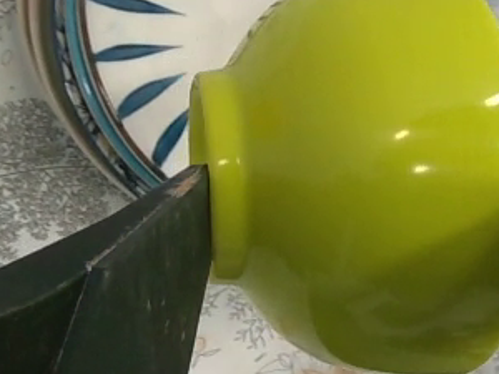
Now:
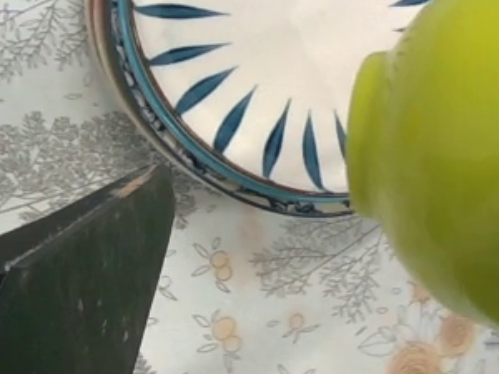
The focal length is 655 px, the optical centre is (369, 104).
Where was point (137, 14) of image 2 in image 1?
[87, 1]
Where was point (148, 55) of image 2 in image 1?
[94, 49]
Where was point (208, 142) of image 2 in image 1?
[147, 153]
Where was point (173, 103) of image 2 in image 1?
[115, 106]
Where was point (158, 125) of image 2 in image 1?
[93, 127]
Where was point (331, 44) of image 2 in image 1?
hidden
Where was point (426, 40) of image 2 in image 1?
moved
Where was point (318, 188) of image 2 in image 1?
hidden
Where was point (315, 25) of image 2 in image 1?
hidden
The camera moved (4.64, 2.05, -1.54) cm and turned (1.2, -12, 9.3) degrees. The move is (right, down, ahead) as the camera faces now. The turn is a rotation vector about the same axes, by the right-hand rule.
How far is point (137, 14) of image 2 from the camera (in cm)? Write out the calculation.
Same point in image 1: (87, 1)
Lens distortion: small
With the camera's turn undone = (87, 1) rotated by (-1.2, 12, -9.3) degrees = (227, 54)
Parallax in x = 227 - 137 = 90 px
Pixels from centre = 227 - 369 = -142 px
Depth = (focal length · move right - pixels from centre · move ahead) / parallax = (655 · 4.64 - (-142) · (-1.54)) / 90 = (3039.2 - 218.68) / 90 = 2820.52 / 90 = 31.3 cm
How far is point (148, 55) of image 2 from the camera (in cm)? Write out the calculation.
Same point in image 1: (94, 49)
Lens distortion: small
With the camera's turn undone = (94, 49) rotated by (-1.2, 12, -9.3) degrees = (240, 97)
Parallax in x = 240 - 148 = 92 px
Pixels from centre = 240 - 369 = -129 px
Depth = (focal length · move right - pixels from centre · move ahead) / parallax = (655 · 4.64 - (-129) · (-1.54)) / 92 = (3039.2 - 198.66) / 92 = 2840.54 / 92 = 30.9 cm
